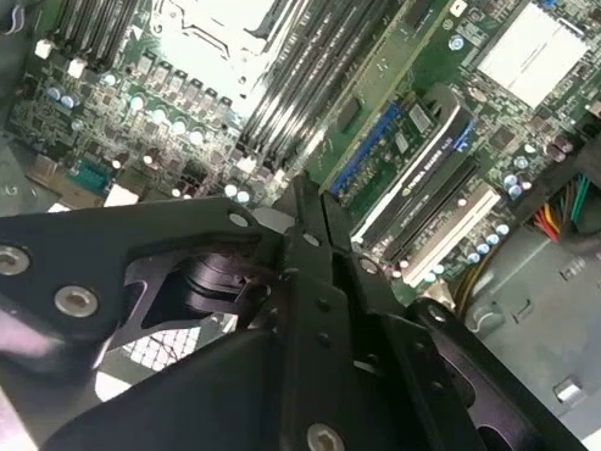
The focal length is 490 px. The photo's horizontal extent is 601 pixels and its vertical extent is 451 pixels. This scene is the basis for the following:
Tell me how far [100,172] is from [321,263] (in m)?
0.247

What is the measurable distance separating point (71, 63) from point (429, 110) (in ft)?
0.660

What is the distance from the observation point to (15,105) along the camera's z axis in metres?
0.302

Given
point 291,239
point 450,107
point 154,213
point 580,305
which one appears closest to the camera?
point 154,213

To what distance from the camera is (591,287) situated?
0.265 m

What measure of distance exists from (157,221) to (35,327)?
3.9 cm

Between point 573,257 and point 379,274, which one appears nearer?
point 379,274

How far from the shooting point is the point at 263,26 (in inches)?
10.66

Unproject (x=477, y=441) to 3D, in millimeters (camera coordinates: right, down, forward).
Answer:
(29, 35, 79)

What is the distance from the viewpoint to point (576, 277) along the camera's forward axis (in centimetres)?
27.6

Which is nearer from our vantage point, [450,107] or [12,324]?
[12,324]

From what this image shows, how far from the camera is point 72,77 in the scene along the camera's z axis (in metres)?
0.291

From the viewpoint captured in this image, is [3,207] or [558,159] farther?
[558,159]

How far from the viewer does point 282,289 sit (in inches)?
4.00

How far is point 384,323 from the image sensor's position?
0.336 feet

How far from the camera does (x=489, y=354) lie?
0.118 m

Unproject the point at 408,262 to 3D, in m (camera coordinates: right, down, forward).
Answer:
(0.077, 0.027, 0.349)

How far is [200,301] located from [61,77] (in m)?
0.245

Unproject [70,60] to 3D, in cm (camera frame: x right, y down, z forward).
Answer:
(-13.3, -9.5, 27.2)

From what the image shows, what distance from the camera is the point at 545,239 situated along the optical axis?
31.0cm

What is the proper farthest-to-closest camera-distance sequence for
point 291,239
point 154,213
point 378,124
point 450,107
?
point 378,124
point 450,107
point 291,239
point 154,213

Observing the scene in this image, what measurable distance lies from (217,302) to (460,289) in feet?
0.896

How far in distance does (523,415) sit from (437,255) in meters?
0.239
